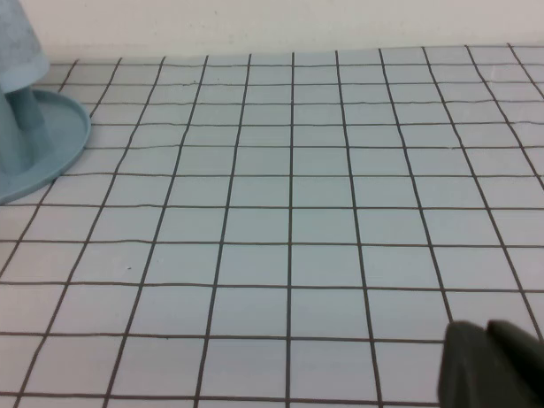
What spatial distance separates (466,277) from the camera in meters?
0.322

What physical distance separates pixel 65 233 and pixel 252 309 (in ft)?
0.449

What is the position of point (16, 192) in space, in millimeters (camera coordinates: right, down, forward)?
(-175, -8, 365)

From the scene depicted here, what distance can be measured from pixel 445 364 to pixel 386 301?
19.8cm

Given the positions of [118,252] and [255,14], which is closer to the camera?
[118,252]

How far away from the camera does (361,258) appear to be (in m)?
0.332

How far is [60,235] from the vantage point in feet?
1.127

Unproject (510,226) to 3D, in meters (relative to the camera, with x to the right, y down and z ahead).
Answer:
(0.156, 0.015, 0.355)

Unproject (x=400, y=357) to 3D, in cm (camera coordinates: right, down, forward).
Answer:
(6.7, 8.0, 28.0)

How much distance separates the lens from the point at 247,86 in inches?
19.28

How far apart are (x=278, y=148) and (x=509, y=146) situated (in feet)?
0.586

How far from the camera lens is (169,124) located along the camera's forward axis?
1.450 ft

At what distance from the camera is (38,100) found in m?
0.461

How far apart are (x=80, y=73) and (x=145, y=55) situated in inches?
2.61

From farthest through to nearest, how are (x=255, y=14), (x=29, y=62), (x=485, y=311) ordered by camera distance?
(x=255, y=14), (x=29, y=62), (x=485, y=311)

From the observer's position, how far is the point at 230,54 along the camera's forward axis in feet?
1.760

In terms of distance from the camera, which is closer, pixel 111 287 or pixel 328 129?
pixel 111 287

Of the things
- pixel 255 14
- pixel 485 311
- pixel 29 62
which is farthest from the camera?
pixel 255 14

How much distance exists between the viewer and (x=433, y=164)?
0.404 m

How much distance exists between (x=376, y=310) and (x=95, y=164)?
0.233 meters

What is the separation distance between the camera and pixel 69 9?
1.652 ft

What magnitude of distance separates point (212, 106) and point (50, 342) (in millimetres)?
249

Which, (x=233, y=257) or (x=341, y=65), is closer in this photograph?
(x=233, y=257)
